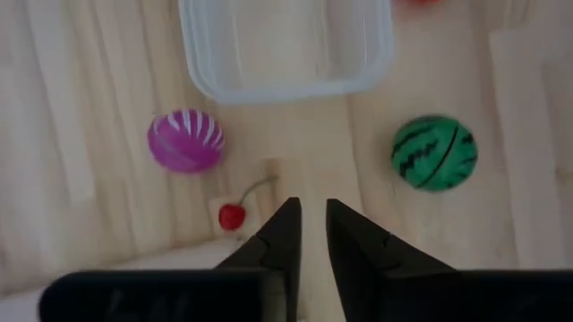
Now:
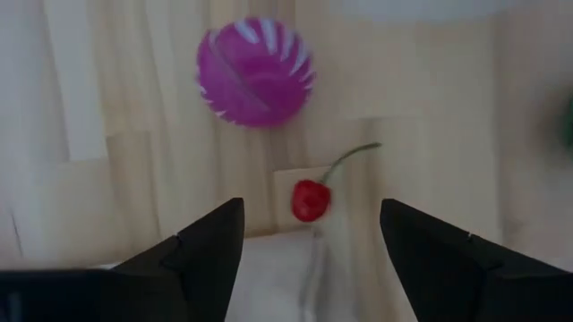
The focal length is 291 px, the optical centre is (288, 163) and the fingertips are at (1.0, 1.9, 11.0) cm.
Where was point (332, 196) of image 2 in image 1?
[247, 212]
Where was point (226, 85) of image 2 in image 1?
[167, 153]
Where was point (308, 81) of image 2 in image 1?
[220, 143]
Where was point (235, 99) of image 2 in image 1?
[174, 160]
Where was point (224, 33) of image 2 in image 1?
[161, 123]
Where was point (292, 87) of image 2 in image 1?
[208, 150]
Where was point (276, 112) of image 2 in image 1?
[202, 164]
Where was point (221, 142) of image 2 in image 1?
[172, 184]
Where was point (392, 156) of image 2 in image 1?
[286, 182]
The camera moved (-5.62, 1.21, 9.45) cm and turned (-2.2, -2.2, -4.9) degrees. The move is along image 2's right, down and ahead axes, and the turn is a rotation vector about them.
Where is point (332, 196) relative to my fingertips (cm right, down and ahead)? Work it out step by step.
Same point in image 1: (247, 212)
Lens distortion: small
Without the rotation = (247, 212) rotated by (2.2, 2.2, 4.9) degrees = (255, 197)
Shift in x = 255 - 332 = -77 px
Pixels from centre = 255 - 288 = -33 px
Depth = (focal length * move right - pixels from centre * move ahead) / shift = (291 * (-5.62) - (-33) * 9.45) / (-77) = (-1635.42 - (-311.85)) / (-77) = -1323.57 / (-77) = 17.2 cm
Right of the camera = (x - centre x) * depth / focal length = (332 - 288) * 17.2 / 291 = 2.6 cm
Down from the camera = (y - centre y) * depth / focal length = (196 - 163) * 17.2 / 291 = 2.0 cm
Offset = (right, down, depth) - fingertips = (2.6, 2.0, 17.2) - (1.0, 1.9, 11.0) = (1.6, 0.1, 6.2) cm
Would closing now pinch that exact spot? no
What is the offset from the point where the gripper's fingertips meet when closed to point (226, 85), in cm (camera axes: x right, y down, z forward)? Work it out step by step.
Same point in image 1: (167, 153)
Lens distortion: small
Without the rotation = (167, 153) rotated by (2.2, 2.2, 4.9) degrees = (181, 132)
Shift in y = 132 - 85 = 47 px
Pixels from centre = 132 - 163 = -31 px
Depth = (focal length * move down - pixels from centre * move ahead) / shift = (291 * 1.21 - (-31) * 9.45) / 47 = (352.11 - (-292.95)) / 47 = 645.06 / 47 = 13.7 cm
Right of the camera = (x - centre x) * depth / focal length = (226 - 288) * 13.7 / 291 = -2.9 cm
Down from the camera = (y - centre y) * depth / focal length = (85 - 163) * 13.7 / 291 = -3.7 cm
Offset = (right, down, depth) - fingertips = (-2.9, -3.7, 13.7) - (1.0, 1.9, 11.0) = (-3.9, -5.6, 2.7) cm
Would closing now pinch that exact spot? no
